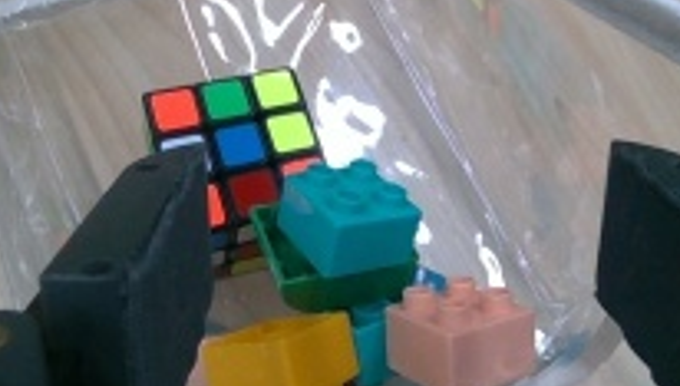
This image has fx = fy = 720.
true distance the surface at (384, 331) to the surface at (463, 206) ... 112 millimetres
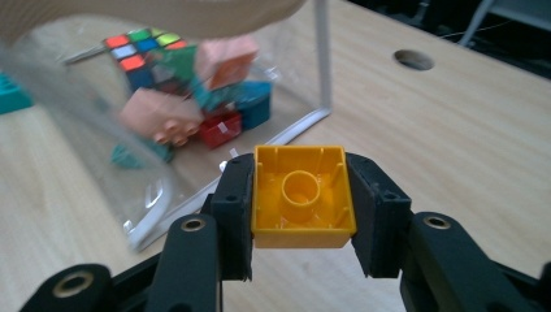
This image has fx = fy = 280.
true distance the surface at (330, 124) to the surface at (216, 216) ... 210 millimetres
